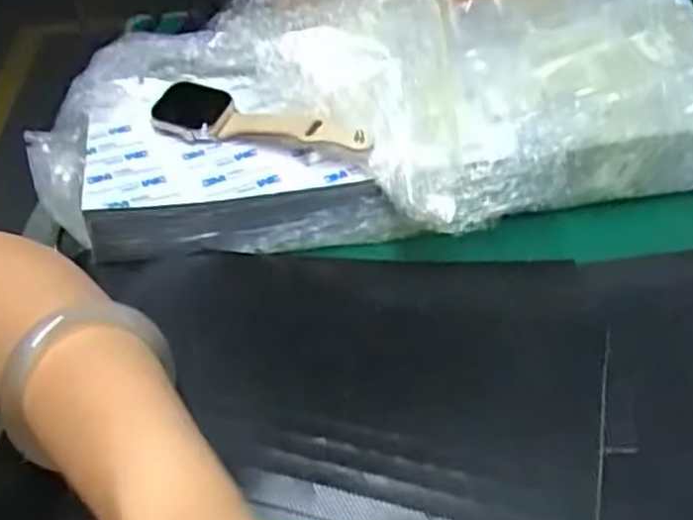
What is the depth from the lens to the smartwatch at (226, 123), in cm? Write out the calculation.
Opposite edges: (162, 93), (366, 151)
True size parallel to the image plane ≈ 11.2 cm
Size in the image = √((366 − 162)² + (151 − 93)²) = 212 px
Focal length ≈ 700 px
Distance = focal length × true size / size in the image = 700 × 11.2 / 212 = 37.0 cm
